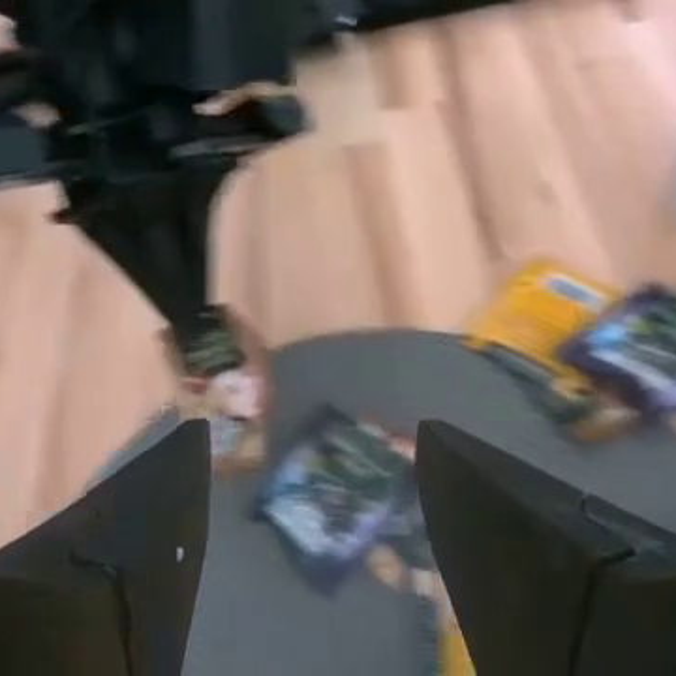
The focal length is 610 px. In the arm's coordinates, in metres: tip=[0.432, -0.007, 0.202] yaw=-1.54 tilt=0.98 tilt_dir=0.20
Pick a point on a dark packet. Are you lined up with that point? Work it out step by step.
Dark packet: at (656, 353)
Going straight down, the gripper lands at: (391, 633)
Offset right in the image ≈ 0.144 m
Offset up in the image ≈ 0.118 m
Image right, in the arm's axes = (cos(yaw), sin(yaw)) = (cos(-1.54), sin(-1.54)) = (0.031, -1.000)
Image up, in the arm's axes = (-sin(yaw), cos(yaw)) = (1.000, 0.031)
Move = offset right × image right + offset up × image up = 0.144 × (0.031, -1.000) + 0.118 × (1.000, 0.031) = (0.122, -0.140) m
Goal = tip + move = (0.432, -0.007) + (0.122, -0.140) = (0.554, -0.147) m
Distance to move = √(0.122² + (-0.140)²) = 0.186 m
Lined up (within 0.02 m)? 0.186 ≥ 0.02, so no
